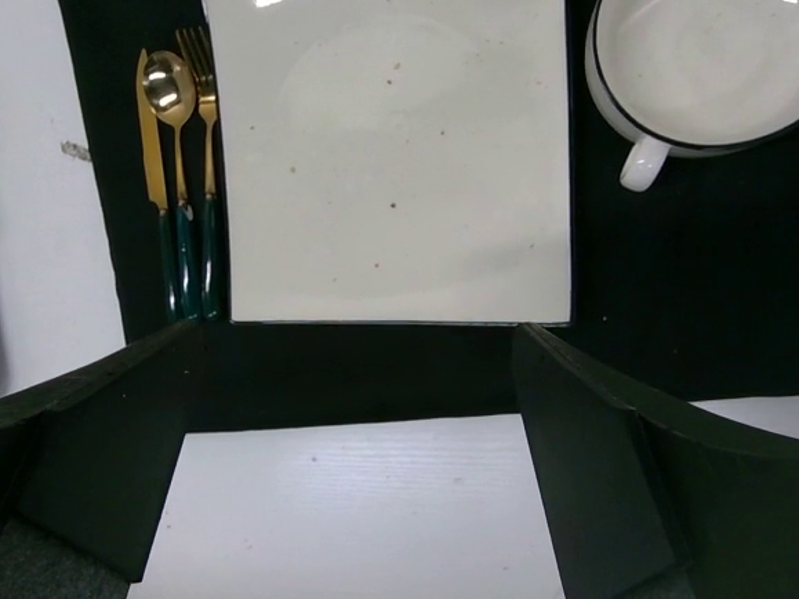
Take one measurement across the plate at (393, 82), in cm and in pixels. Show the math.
Actual size ≈ 21.0 cm
Edge pixels: (222, 140), (568, 128)
Size in pixels = sqrt((568 - 222)^2 + (140 - 128)^2) = 346 px
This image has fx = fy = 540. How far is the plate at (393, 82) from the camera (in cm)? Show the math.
Depth = focal length * actual size / size in pixels = 540 * 21.0 / 346 = 32.8 cm
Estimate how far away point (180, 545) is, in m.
0.420
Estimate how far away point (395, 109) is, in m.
0.319
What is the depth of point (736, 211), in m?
0.274
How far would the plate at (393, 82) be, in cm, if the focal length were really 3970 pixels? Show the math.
Depth = focal length * actual size / size in pixels = 3970 * 21.0 / 346 = 241.0 cm
